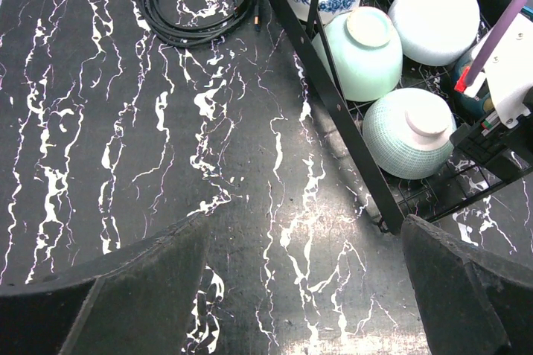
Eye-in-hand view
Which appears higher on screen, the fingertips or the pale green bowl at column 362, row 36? the pale green bowl at column 362, row 36
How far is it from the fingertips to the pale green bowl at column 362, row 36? 27.7 centimeters
